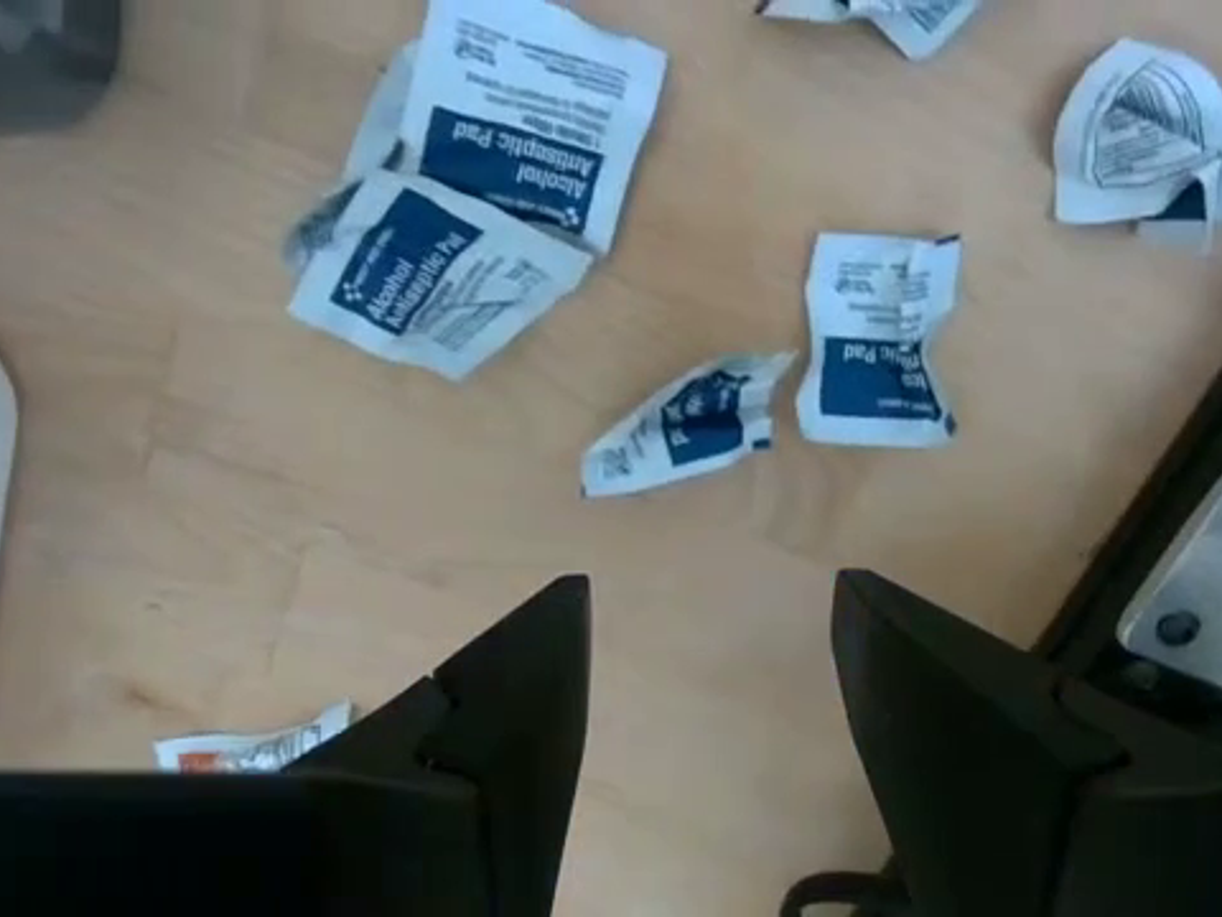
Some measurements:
The real-world width of the small white packet at pixel (436,276) is close to 47 mm.
Along the camera's viewing axis, the white pad packet at pixel (215,752) is 239 mm out.
In camera coordinates, the small white packet at pixel (436,276) has a depth of 185 mm.
